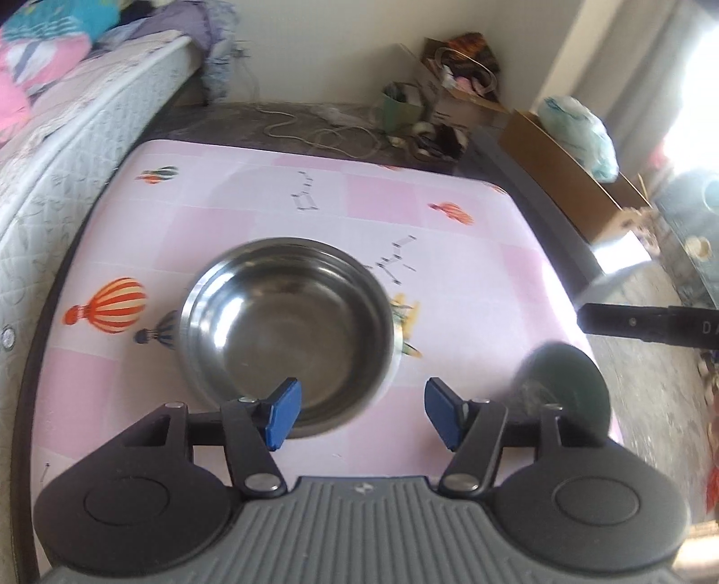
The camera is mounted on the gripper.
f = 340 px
**Question:** Roughly how far is point (x=639, y=292) from point (x=585, y=262) in the actual scene? Tell me briefly.
**Answer:** 112.0 centimetres

**Question:** Point (x=585, y=262) — depth? Tell me briefly.
**Answer:** 62.8 centimetres.

**Question:** what is distance of point (x=539, y=136) to the camera
Tell me briefly.
**Answer:** 65.1 centimetres, roughly.

